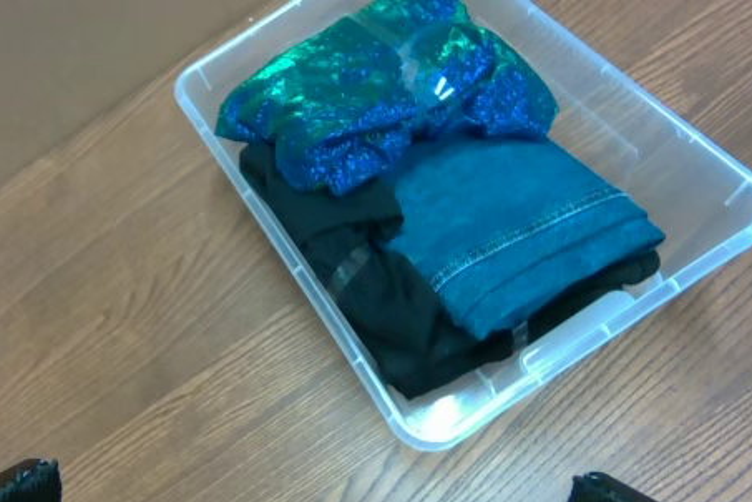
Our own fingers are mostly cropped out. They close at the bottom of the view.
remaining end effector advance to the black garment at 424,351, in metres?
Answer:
around 0.269 m
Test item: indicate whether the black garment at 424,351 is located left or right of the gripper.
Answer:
right
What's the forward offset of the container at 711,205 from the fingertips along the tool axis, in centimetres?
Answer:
around 28.4 cm
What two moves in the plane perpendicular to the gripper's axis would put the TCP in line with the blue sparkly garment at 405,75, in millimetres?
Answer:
66 mm right, 46 mm up
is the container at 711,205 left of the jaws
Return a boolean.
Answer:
false
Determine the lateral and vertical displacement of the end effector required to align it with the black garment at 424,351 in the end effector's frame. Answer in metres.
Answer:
0.078 m right, 0.136 m down
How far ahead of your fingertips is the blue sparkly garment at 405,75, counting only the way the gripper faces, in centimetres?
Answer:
around 36.9 cm
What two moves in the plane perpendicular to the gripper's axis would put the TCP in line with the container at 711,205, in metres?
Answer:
0.267 m right, 0.029 m down
